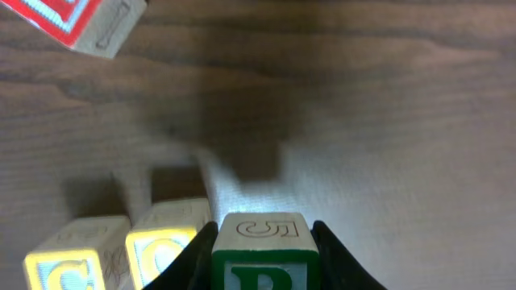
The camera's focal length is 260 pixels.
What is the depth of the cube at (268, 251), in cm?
7.6
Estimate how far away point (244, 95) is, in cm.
12.5
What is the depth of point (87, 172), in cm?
12.9
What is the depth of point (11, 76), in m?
0.119
